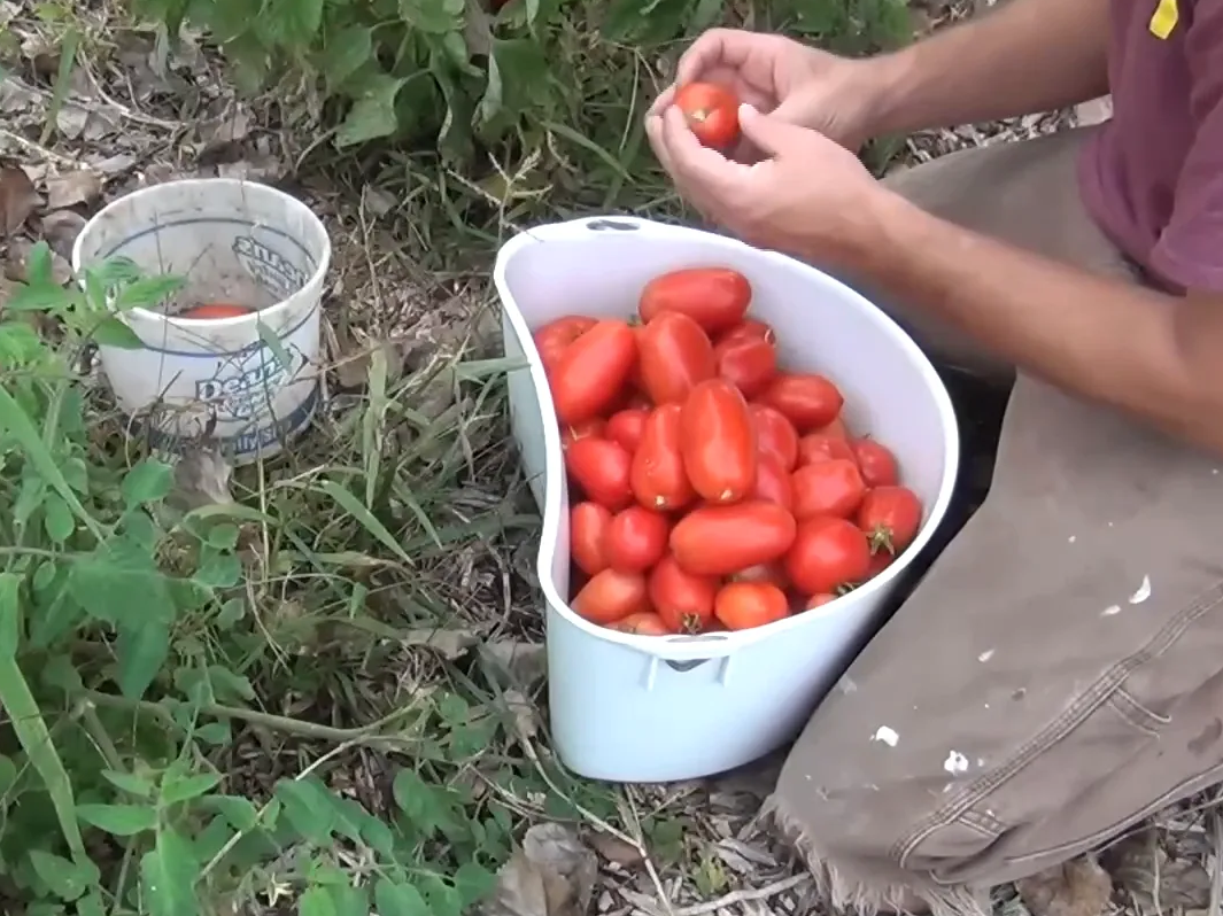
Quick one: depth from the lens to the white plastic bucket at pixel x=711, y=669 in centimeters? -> 171 cm.
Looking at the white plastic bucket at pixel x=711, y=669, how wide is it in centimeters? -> 42 cm.
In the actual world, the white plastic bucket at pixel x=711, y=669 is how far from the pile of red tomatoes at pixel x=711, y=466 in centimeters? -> 17 cm.
